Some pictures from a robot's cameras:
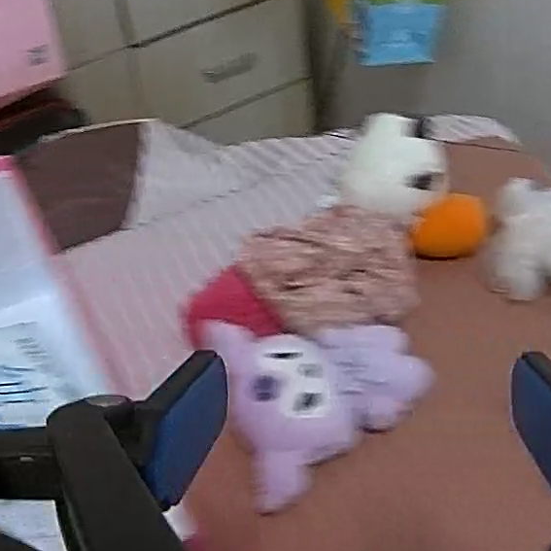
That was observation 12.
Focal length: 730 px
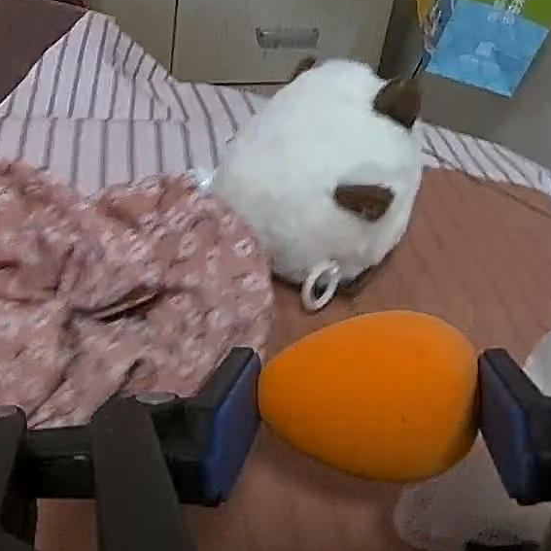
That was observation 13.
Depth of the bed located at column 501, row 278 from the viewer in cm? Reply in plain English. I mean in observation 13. Roughly 29.6cm from the viewpoint.
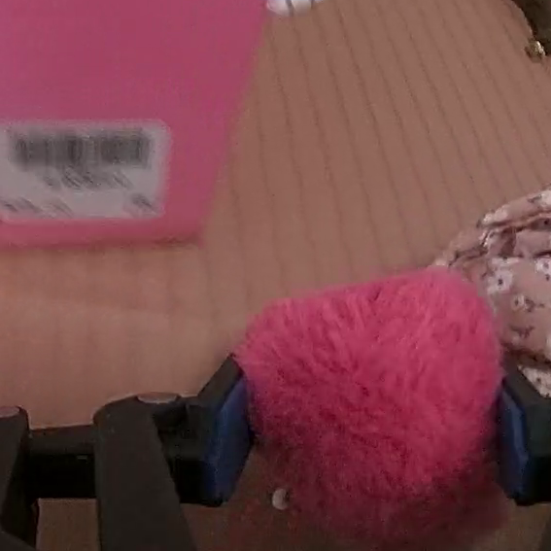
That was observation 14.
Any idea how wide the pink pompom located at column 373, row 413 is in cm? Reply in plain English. Somewhere near 4.7cm.
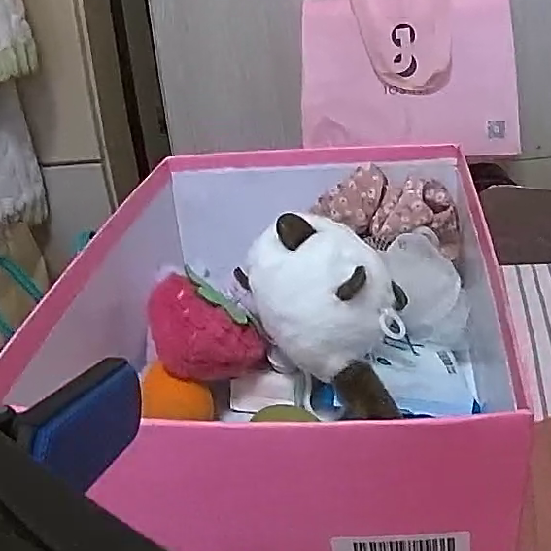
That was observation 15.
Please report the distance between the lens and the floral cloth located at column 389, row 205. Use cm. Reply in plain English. 44.0cm from the camera.
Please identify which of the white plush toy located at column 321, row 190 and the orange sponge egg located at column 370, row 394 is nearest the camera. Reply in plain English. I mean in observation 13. The orange sponge egg is closest.
